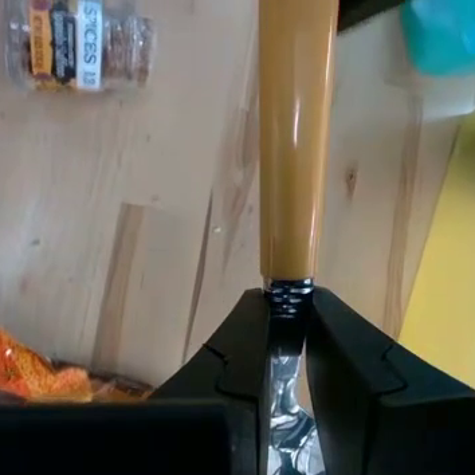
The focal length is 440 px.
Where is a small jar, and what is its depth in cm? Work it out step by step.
Location: (81, 46)
Opposite edges: (6, 46), (154, 46)
Size in pixels = 154 - 6 = 148 px
Physical size: about 5.9 cm
Depth = focal length * physical size / size in pixels = 440 * 5.9 / 148 = 17.5 cm
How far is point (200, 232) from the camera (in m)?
0.229
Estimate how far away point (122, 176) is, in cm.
21.6
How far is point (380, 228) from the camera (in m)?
0.271
